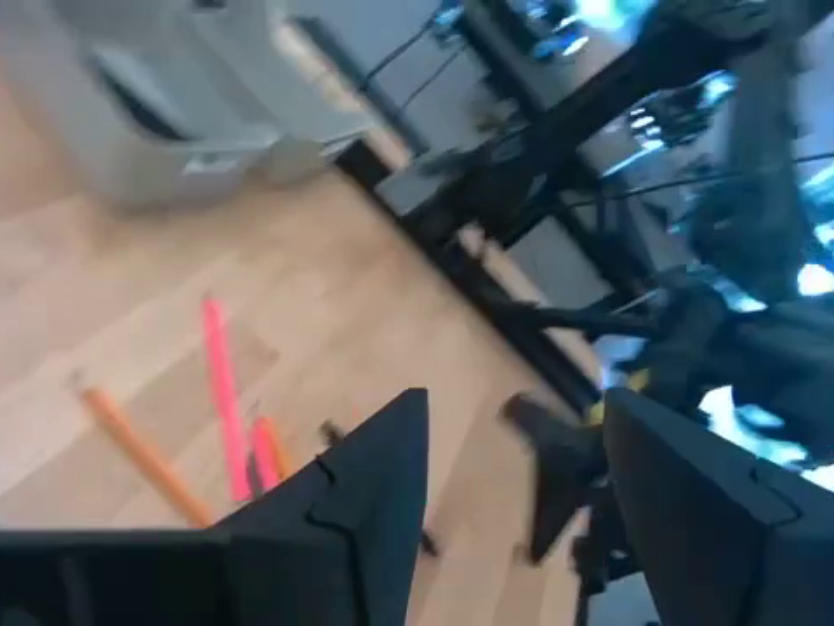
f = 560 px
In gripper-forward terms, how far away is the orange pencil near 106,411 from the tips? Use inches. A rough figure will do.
8

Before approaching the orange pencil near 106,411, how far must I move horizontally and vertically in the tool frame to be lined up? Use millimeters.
235 to the left / 116 down

